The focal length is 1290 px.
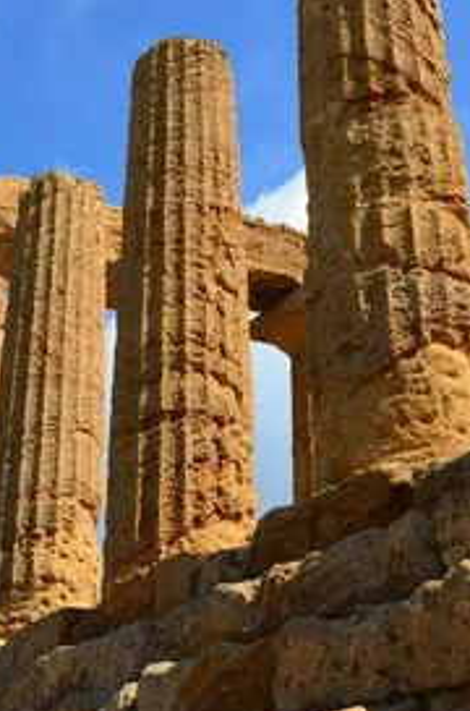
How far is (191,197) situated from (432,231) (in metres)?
4.20

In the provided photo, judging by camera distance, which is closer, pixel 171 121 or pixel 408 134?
pixel 408 134

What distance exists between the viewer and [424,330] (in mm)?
7724

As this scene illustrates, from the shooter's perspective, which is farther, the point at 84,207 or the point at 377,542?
the point at 84,207

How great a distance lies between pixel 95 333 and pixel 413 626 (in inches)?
392

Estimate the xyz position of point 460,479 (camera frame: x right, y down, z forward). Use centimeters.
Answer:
(99, 54, 569)

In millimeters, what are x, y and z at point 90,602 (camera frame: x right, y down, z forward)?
(-1423, 2407, 13151)

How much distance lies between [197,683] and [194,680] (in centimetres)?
2

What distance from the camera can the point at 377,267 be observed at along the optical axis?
7976mm

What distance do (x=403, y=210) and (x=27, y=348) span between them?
696 centimetres

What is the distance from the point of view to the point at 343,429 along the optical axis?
25.2 feet

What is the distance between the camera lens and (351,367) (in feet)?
25.5

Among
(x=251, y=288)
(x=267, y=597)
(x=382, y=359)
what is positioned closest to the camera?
(x=267, y=597)

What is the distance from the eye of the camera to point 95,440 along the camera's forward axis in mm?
14195

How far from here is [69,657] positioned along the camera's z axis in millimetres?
8505

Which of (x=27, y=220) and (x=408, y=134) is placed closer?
(x=408, y=134)

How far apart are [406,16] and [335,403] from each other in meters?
2.93

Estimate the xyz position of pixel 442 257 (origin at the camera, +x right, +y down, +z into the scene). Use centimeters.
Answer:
(131, -61, 805)

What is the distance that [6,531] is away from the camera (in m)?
13.2

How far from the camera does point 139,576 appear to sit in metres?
8.23

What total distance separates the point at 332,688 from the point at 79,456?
862 cm

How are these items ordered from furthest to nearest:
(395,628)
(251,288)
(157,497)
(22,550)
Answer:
(251,288) → (22,550) → (157,497) → (395,628)

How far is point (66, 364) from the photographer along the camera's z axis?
559 inches
